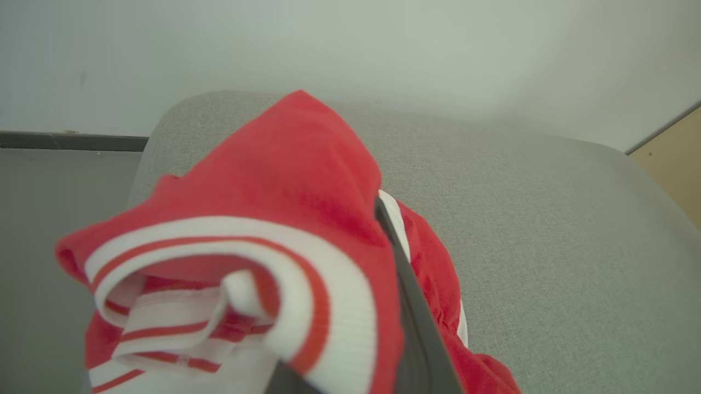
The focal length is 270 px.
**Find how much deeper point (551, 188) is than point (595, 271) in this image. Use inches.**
2.8 inches

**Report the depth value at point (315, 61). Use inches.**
21.2 inches

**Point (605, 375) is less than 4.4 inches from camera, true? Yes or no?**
no

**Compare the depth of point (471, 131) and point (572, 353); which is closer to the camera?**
point (572, 353)

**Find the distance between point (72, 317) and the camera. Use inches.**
18.4 inches

